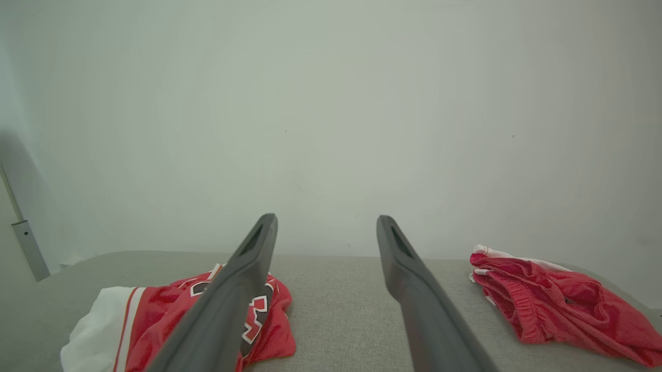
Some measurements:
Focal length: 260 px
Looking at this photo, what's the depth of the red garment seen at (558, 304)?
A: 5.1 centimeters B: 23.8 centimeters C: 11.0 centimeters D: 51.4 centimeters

B

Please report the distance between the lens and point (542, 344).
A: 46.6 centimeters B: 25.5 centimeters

B

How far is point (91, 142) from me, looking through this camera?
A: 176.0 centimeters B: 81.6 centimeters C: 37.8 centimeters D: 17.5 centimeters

B

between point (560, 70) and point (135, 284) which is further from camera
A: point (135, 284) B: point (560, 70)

B

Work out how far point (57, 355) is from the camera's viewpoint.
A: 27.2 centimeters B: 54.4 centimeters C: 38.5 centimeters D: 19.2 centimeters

A

